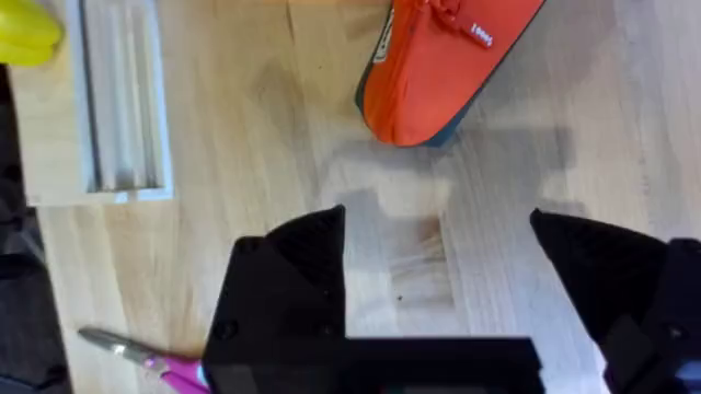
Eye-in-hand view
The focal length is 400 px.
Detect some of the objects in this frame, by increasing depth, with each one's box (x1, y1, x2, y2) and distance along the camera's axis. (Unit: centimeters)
- orange pencil case: [356, 0, 544, 147]; 23.0 cm
- purple scissors: [79, 328, 210, 394]; 36.7 cm

